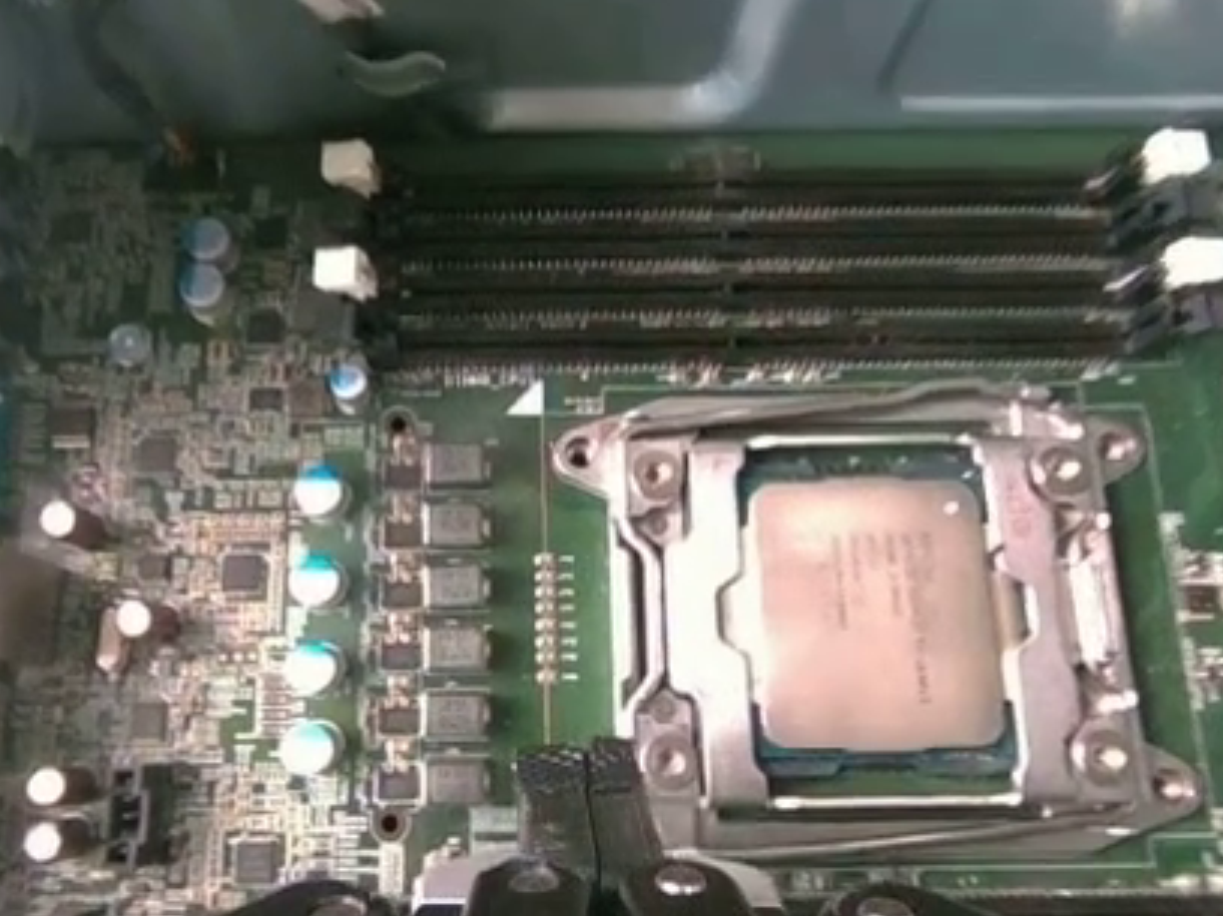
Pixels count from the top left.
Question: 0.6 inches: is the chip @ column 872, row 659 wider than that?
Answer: yes

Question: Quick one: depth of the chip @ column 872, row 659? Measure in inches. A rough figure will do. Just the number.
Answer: 8

